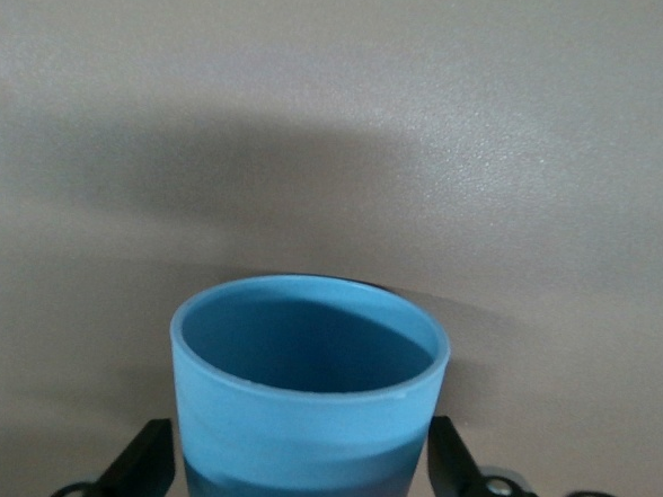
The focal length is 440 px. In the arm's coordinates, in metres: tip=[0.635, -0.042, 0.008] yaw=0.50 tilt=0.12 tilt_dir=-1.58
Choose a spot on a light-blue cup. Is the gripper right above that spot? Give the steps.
Light-blue cup: pixel (308, 376)
Where the gripper would land: (302, 416)
Offset right in the picture ≈ 0.002 m
Offset up in the picture ≈ 0.016 m
Picture right, in the arm's axes = (cos(yaw), sin(yaw)) = (cos(0.50), sin(0.50)) = (0.878, 0.479)
Picture up, in the arm's axes = (-sin(yaw), cos(yaw)) = (-0.479, 0.878)
Move = offset right * picture right + offset up * picture up = 0.002 * (0.878, 0.479) + 0.016 * (-0.479, 0.878) = (-0.006, 0.015) m
New position = tip + move = (0.635, -0.042) + (-0.006, 0.015) = (0.629, -0.027) m
Length of the move = sqrt((-0.006)^2 + 0.015^2) = 0.016 m
Lined up (within 0.02 m)? 0.016 < 0.02, so yes
